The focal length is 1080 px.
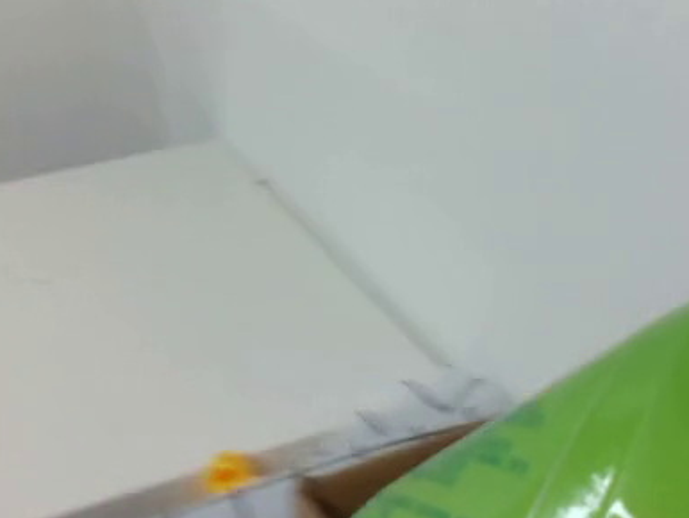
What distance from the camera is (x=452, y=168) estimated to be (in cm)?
68.3

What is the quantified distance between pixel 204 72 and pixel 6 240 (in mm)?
268

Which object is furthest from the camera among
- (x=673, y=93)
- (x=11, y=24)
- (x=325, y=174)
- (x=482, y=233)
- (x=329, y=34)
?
(x=11, y=24)

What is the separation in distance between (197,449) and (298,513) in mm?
286

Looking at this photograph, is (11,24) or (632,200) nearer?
(632,200)

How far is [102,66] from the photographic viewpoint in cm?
123.6

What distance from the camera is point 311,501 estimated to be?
41.3 cm

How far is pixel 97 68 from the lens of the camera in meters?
1.235

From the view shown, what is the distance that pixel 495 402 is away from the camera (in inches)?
27.41

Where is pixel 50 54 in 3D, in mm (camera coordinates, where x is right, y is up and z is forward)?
(-324, 226, 1204)

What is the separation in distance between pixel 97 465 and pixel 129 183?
45.5cm

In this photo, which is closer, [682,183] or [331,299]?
[682,183]

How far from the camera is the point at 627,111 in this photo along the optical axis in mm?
508

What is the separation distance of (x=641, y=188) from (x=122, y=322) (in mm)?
462

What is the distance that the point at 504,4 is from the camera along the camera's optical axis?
579mm

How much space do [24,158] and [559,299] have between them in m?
0.810

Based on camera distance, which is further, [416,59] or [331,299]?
[331,299]

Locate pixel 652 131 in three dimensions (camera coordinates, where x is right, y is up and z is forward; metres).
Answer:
(0.140, 0.058, 0.495)

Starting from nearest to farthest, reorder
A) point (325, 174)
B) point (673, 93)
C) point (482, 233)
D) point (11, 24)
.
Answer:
1. point (673, 93)
2. point (482, 233)
3. point (325, 174)
4. point (11, 24)

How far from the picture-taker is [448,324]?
0.746m

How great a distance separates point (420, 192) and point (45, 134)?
2.129 ft

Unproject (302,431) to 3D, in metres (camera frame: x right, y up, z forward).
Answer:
(-0.027, -0.112, 0.701)

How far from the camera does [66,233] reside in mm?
992
